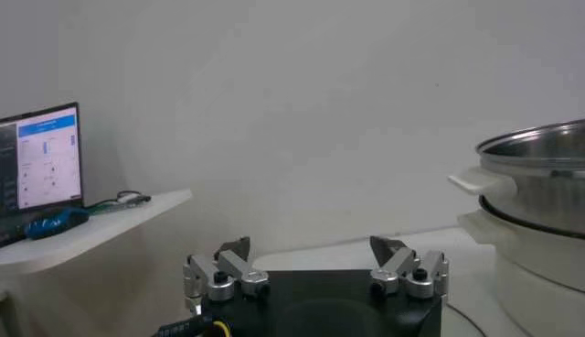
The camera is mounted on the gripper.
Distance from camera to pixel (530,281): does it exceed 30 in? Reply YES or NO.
NO.
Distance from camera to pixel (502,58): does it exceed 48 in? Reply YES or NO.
NO.
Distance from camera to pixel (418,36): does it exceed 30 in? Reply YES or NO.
NO.
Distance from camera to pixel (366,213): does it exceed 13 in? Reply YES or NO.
YES.
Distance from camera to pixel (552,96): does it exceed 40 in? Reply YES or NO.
NO.
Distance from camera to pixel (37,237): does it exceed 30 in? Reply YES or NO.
NO.
